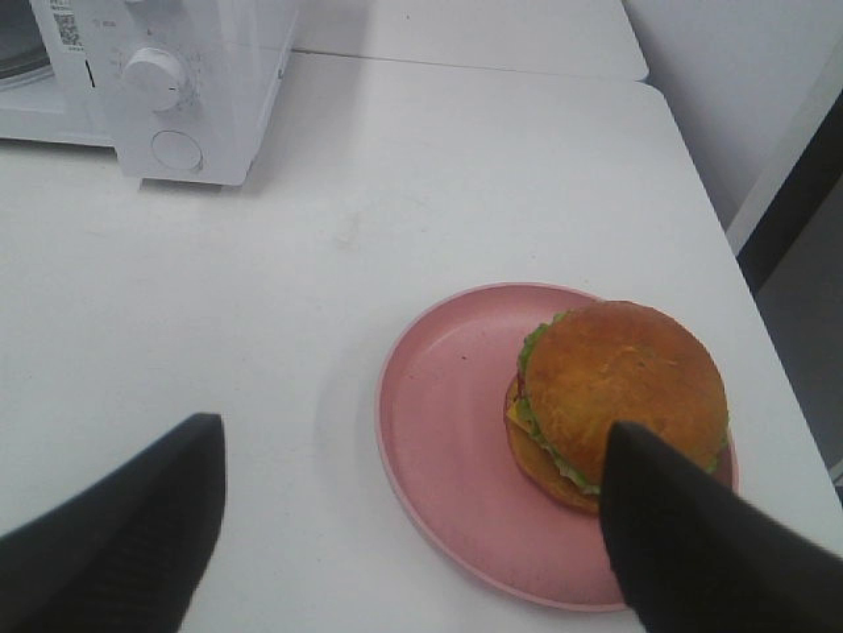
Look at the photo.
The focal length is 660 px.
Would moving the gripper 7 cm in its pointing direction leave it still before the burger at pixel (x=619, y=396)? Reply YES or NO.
YES.
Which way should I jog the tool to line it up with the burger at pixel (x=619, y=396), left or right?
The burger at pixel (x=619, y=396)? right.
